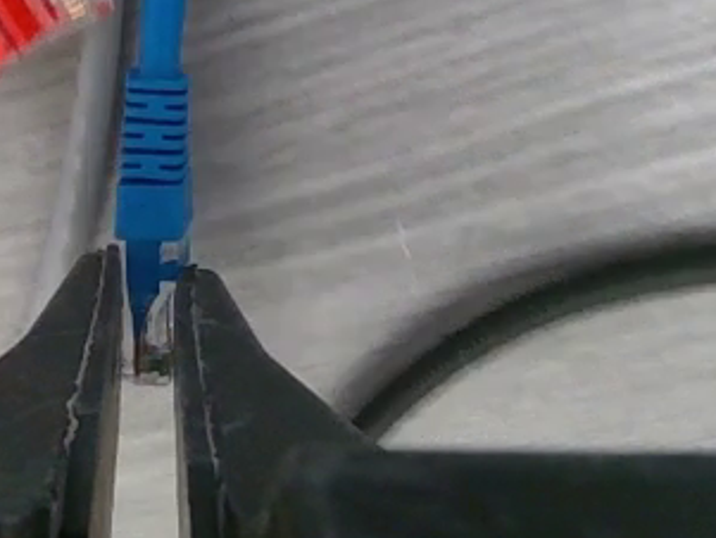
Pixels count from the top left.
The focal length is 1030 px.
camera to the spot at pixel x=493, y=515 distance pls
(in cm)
3.5 centimetres
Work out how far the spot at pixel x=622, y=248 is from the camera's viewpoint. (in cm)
16.1 centimetres
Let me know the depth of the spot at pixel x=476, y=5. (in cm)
14.5 centimetres
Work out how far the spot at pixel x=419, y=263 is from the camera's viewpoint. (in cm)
16.2 centimetres
